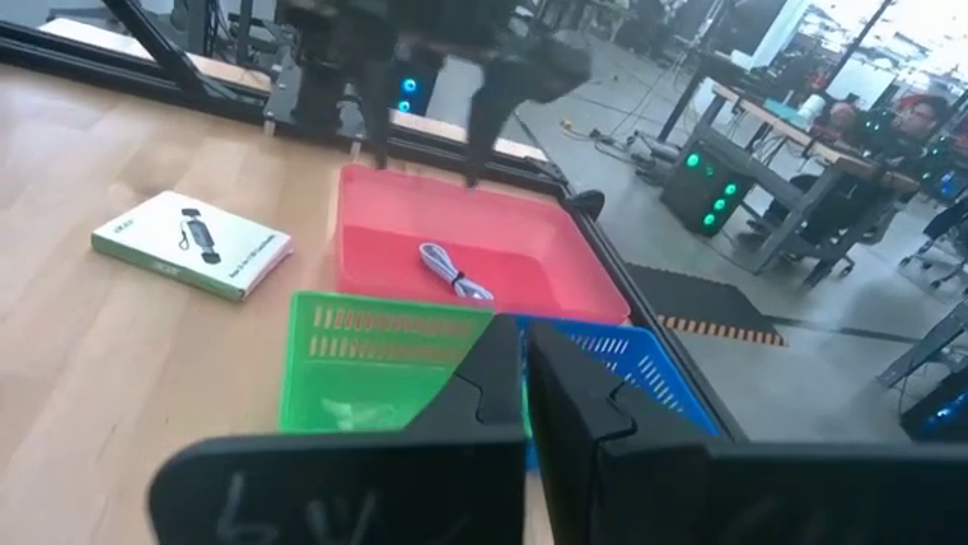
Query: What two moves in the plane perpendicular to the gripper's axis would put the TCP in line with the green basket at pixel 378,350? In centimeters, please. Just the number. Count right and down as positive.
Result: -9.1, 13.0
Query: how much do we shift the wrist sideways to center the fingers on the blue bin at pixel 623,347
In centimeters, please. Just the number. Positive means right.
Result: 11.4
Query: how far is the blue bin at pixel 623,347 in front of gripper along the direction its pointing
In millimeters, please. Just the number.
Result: 291
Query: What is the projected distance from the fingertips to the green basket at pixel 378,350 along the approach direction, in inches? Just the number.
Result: 8.9
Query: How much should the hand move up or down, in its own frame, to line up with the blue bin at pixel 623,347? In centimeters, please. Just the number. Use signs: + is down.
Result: 16.5
